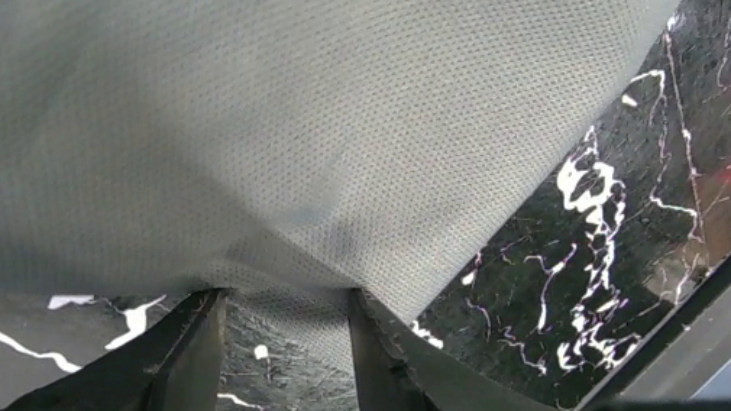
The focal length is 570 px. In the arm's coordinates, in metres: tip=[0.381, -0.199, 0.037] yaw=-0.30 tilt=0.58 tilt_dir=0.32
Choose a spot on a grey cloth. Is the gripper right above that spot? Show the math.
Grey cloth: pixel (287, 90)
Spot straight below the gripper: (264, 274)
Error right in the image: about 0.003 m
Error up in the image: about 0.055 m
Image right, in the arm's axes = (cos(yaw), sin(yaw)) = (cos(-0.30), sin(-0.30)) = (0.955, -0.296)
Image up, in the arm's axes = (-sin(yaw), cos(yaw)) = (0.296, 0.955)
Move = error right * image right + error up * image up = 0.003 * (0.955, -0.296) + 0.055 * (0.296, 0.955) = (0.019, 0.052) m
Target = tip + move = (0.381, -0.199) + (0.019, 0.052) = (0.400, -0.147) m
Distance to move = sqrt(0.019^2 + 0.052^2) = 0.055 m
Lined up (within 0.02 m)? 0.055 >= 0.02, so no
